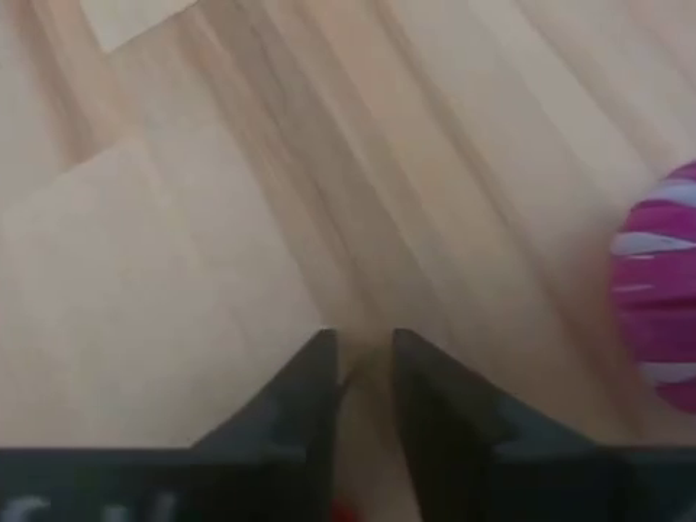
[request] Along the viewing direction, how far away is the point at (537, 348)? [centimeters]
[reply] 10.7 cm.
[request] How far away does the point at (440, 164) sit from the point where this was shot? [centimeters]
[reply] 11.5 cm.
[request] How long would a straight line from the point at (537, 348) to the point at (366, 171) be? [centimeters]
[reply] 5.7 cm.
